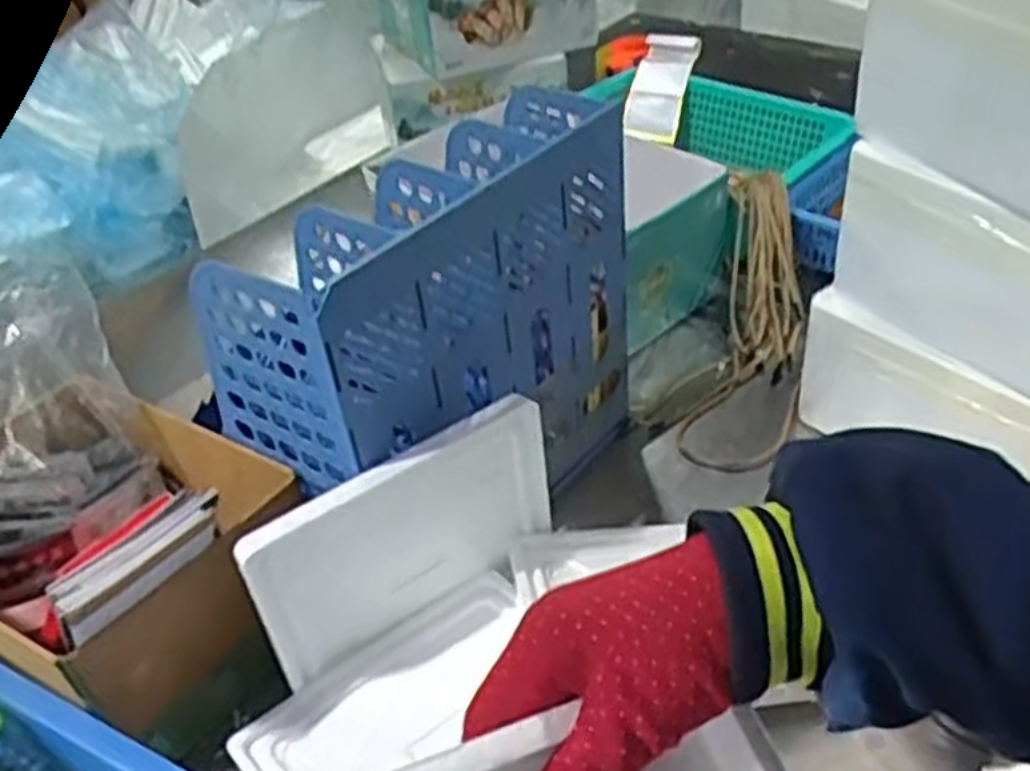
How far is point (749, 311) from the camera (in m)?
0.971
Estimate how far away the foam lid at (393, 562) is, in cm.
68.6
